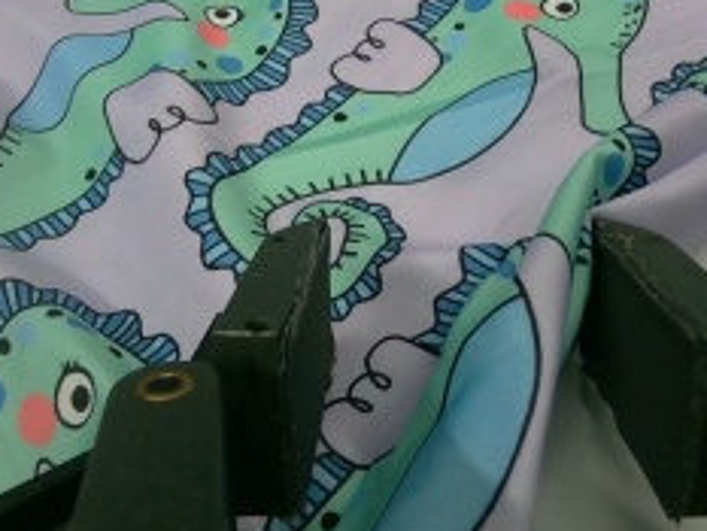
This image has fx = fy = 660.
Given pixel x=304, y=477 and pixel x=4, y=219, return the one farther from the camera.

My answer is pixel x=4, y=219.

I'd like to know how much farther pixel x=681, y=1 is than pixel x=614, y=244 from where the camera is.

Approximately 2.3 inches.

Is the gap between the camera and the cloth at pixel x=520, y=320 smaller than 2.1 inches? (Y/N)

N

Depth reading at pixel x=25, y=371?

Close to 3.8 inches.

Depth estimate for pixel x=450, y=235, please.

Around 4.1 inches.

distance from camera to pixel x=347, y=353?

About 3.7 inches from the camera.

